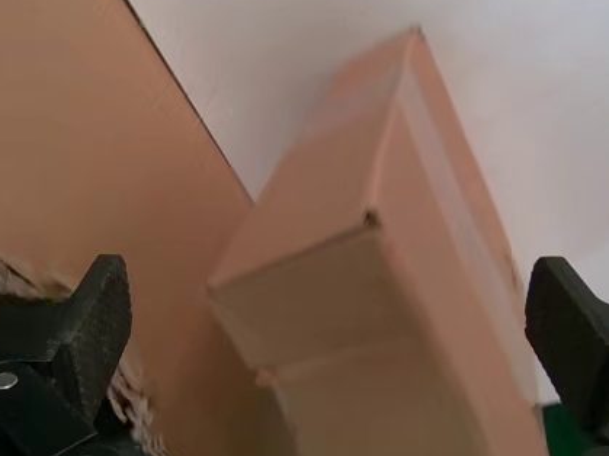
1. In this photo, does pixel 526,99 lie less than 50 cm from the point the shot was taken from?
Yes
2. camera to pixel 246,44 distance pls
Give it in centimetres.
Approx. 38.8 cm
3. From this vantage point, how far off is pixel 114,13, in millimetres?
Approx. 367 mm
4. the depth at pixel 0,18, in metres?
Approx. 0.279 m
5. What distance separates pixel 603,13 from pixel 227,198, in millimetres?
Approx. 243 mm
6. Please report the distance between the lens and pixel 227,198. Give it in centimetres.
Approx. 41.1 cm
